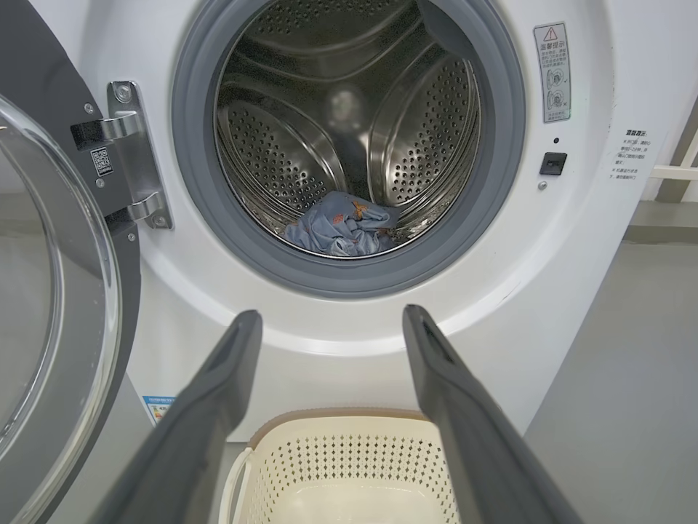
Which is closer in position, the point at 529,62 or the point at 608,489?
the point at 529,62

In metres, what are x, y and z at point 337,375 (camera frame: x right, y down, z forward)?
(-0.016, 0.147, 0.461)

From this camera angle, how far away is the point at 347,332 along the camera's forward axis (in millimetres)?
442

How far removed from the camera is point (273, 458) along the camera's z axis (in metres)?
0.468

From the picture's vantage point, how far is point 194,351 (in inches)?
16.84

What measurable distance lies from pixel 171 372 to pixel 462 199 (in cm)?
41.3

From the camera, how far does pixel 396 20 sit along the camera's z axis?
1.591ft

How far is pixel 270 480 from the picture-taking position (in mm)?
473

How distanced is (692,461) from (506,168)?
591 millimetres

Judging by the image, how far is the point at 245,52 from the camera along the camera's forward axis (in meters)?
0.523

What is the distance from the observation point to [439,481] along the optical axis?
485 millimetres

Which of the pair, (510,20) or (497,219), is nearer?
(510,20)

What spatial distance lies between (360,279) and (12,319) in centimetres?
29.9

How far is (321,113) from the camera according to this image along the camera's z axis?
0.611 metres

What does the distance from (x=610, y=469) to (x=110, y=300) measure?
68.6 cm

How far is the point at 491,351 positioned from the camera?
44.0cm

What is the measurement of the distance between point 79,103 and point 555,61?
1.173 ft

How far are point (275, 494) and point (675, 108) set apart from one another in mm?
619

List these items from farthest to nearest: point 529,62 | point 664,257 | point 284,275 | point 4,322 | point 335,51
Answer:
1. point 664,257
2. point 335,51
3. point 284,275
4. point 529,62
5. point 4,322

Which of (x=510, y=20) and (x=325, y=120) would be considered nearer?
(x=510, y=20)

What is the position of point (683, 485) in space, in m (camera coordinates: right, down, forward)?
(0.489, 0.327, 0.506)

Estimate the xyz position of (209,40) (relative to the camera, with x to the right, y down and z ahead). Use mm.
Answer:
(-106, -169, 260)

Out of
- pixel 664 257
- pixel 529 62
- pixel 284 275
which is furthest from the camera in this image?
pixel 664 257
